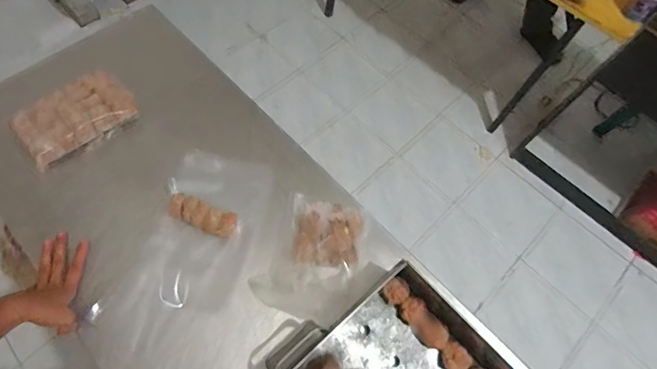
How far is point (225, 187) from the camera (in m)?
0.713
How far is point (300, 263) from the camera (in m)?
0.680
